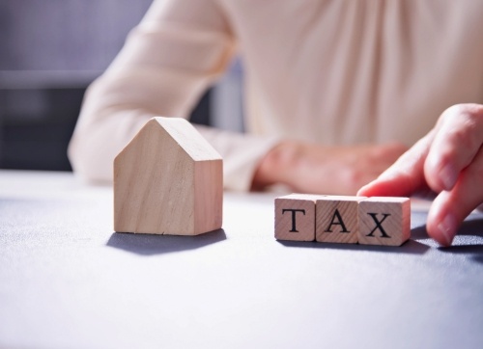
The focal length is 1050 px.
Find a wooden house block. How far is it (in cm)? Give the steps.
Pixel: (168, 181)
Edges: (162, 233), (174, 118)
Apparent size = √((174 − 162)² + (233 − 118)²) = 116 px
Actual size ≈ 5.2 cm
Depth = focal length × actual size ÷ apparent size = 1050 × 5.2 ÷ 116 = 47.1 cm
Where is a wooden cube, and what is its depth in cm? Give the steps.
Pixel: (384, 221)
Edges: (359, 228), (410, 213)
Apparent size = √((410 − 359)² + (228 − 213)²) = 53 px
Actual size ≈ 2.2 cm
Depth = focal length × actual size ÷ apparent size = 1050 × 2.2 ÷ 53 = 43.6 cm
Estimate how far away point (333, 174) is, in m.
0.687
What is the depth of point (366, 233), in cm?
43.9
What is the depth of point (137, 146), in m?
0.473
